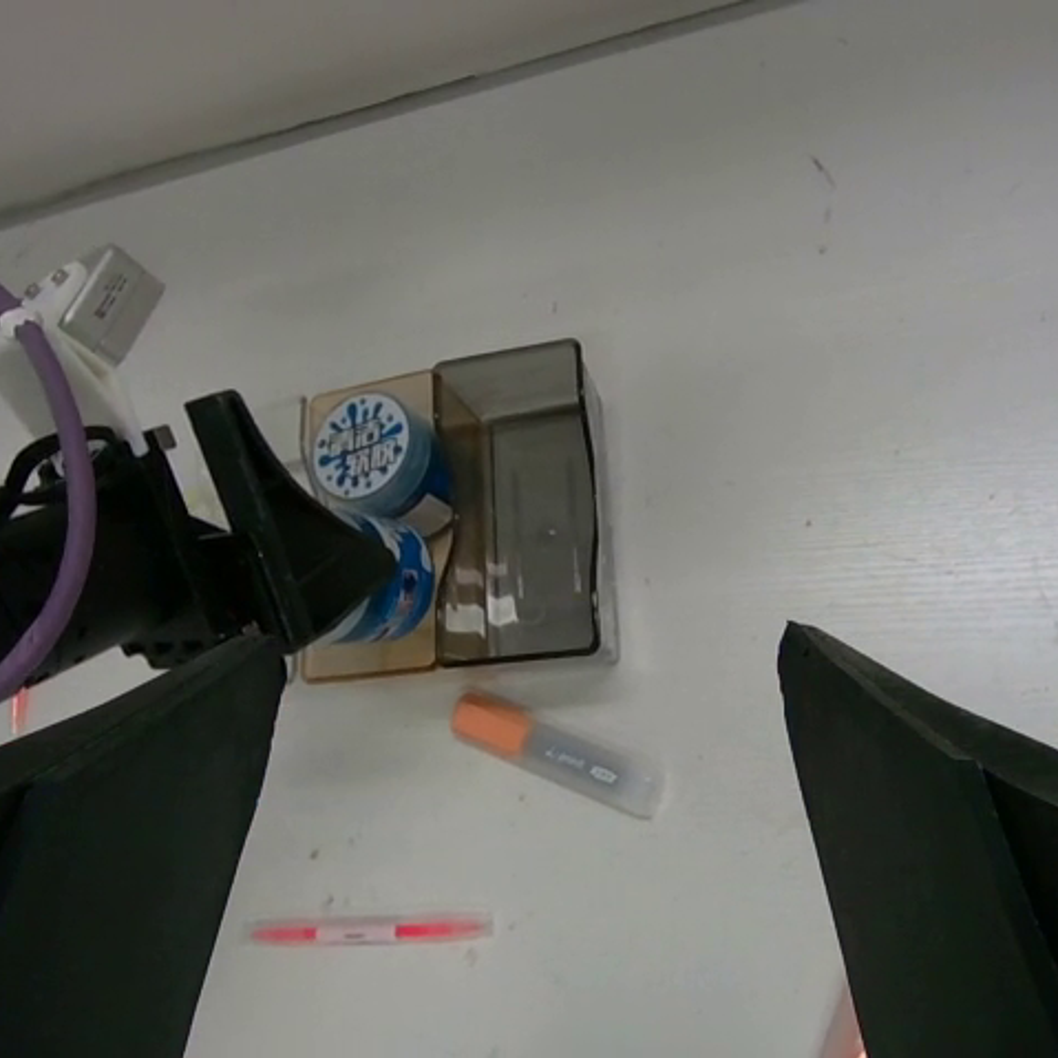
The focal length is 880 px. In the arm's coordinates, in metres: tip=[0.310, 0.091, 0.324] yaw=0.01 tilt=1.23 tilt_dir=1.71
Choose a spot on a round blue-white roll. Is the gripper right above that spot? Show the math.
Round blue-white roll: pixel (374, 458)
Spot straight below the gripper: (769, 767)
Gap right in the image ≈ -0.175 m
Gap up in the image ≈ 0.156 m
Image right, in the arm's axes = (cos(yaw), sin(yaw)) = (cos(0.01), sin(0.01)) = (1.000, 0.010)
Image up, in the arm's axes = (-sin(yaw), cos(yaw)) = (-0.010, 1.000)
Move = gap right × image right + gap up × image up = -0.175 × (1.000, 0.010) + 0.156 × (-0.010, 1.000) = (-0.177, 0.154) m
Target = tip + move = (0.310, 0.091) + (-0.177, 0.154) = (0.133, 0.245) m
Distance to move = √((-0.177)² + 0.154²) = 0.235 m
Lined up (within 0.02 m)? 0.235 ≥ 0.02, so no
